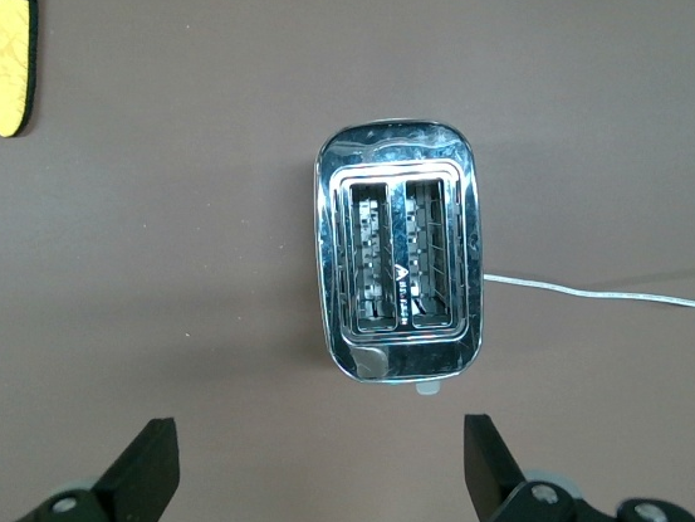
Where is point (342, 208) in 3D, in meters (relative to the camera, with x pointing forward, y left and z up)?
(0.455, 0.005, 0.050)

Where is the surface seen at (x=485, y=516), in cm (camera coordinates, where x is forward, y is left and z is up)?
(13.4, -3.8, -7.0)

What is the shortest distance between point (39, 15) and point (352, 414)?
65.9 cm

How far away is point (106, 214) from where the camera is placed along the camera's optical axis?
0.64 metres

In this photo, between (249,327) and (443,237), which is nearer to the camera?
(443,237)

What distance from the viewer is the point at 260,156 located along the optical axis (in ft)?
2.06

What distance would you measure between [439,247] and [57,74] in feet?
1.77

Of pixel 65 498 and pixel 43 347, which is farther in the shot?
pixel 43 347

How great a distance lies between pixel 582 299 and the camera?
2.086ft

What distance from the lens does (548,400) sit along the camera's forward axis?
651 millimetres

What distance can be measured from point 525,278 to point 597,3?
0.36 metres

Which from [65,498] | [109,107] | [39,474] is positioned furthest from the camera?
[39,474]

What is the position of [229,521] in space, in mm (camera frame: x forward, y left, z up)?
(679, 163, -359)

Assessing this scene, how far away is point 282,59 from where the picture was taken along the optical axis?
0.61 m

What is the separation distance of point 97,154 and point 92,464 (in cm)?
42.2

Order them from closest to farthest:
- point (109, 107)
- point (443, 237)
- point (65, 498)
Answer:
point (65, 498) → point (443, 237) → point (109, 107)

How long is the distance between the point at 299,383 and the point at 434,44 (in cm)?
47.4

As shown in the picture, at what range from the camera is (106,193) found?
2.086 feet

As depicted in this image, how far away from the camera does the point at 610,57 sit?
1.982ft

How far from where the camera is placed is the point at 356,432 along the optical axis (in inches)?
26.04

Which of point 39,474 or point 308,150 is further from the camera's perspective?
point 39,474

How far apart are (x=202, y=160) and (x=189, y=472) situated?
42.3 centimetres

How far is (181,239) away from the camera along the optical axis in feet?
2.10
